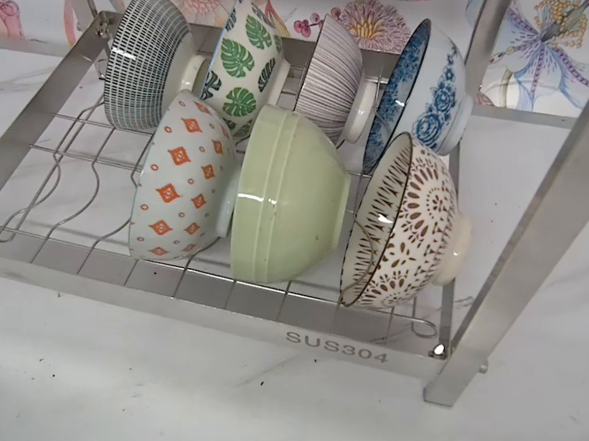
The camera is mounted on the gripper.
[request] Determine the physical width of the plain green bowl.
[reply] Around 6.8 cm across.
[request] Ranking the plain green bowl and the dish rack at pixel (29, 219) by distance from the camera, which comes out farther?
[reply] Probably the dish rack.
